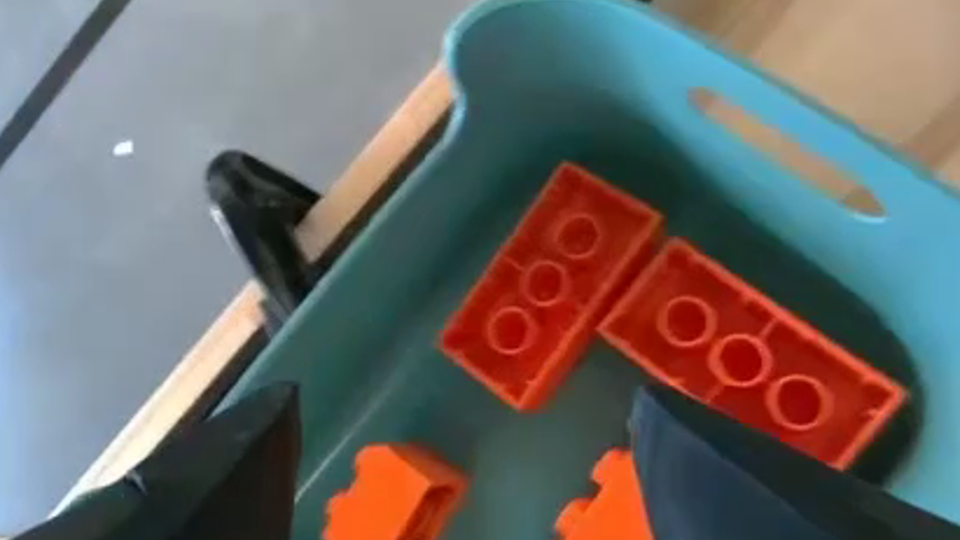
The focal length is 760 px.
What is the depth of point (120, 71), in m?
1.522
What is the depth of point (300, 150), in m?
1.308
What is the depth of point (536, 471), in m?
0.226
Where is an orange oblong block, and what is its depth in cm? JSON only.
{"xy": [517, 333], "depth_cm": 21.6}
